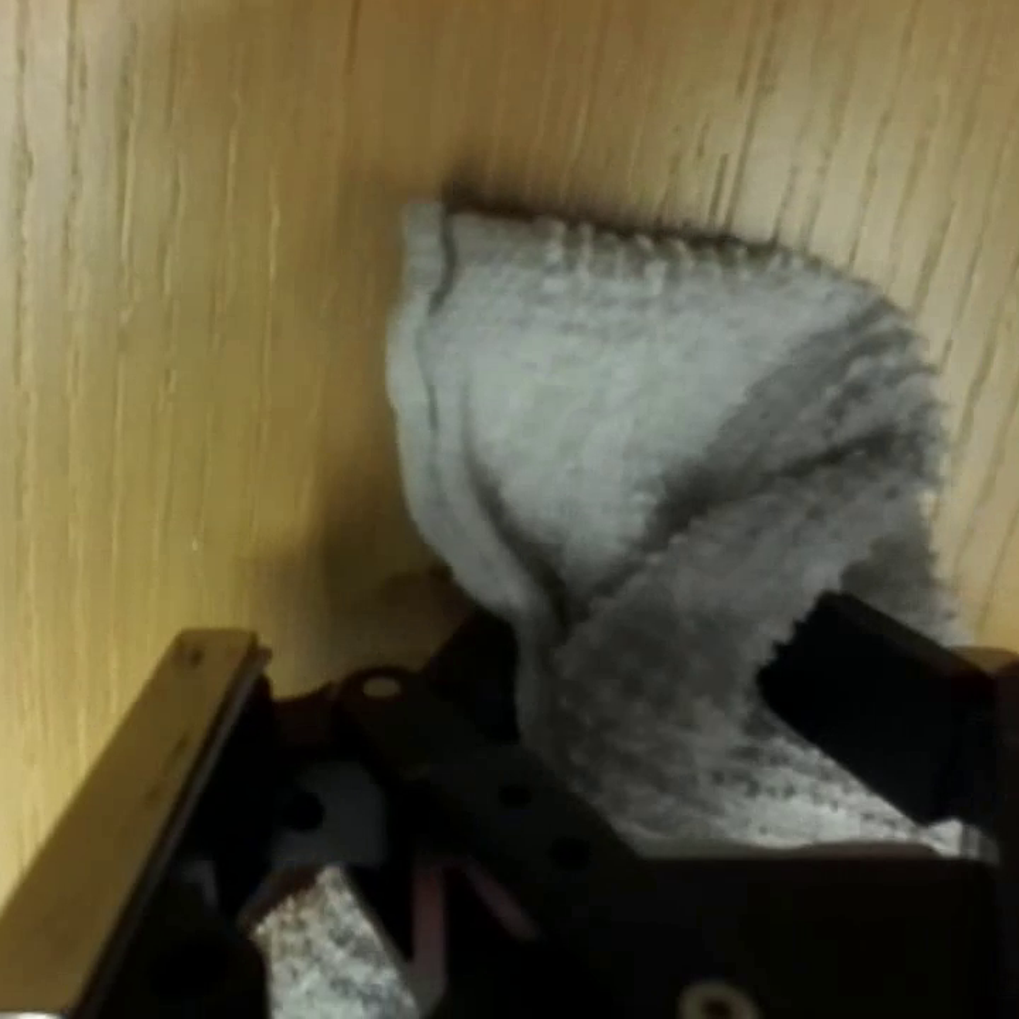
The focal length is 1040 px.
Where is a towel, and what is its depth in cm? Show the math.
Location: (661, 391)
Opposite edges: (420, 528), (926, 526)
Apparent span = sqrt((926 - 420)**2 + (528 - 526)**2) = 506 px
True span ~ 7.6 cm
Depth = focal length * true span / apparent span = 1040 * 7.6 / 506 = 15.6 cm
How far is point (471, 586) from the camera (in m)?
0.154
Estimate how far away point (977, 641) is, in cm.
17.8
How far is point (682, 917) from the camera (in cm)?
7.8
